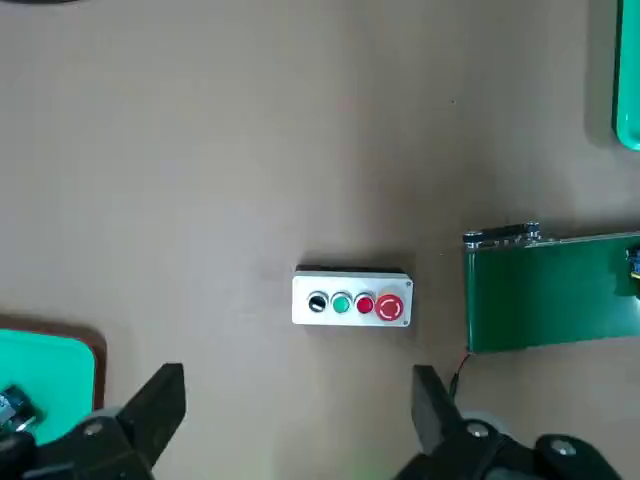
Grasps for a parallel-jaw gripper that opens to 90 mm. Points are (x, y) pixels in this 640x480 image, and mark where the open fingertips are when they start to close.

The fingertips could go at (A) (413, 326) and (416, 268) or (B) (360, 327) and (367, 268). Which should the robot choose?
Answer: B

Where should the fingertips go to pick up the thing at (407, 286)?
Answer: [[361, 327], [364, 268]]

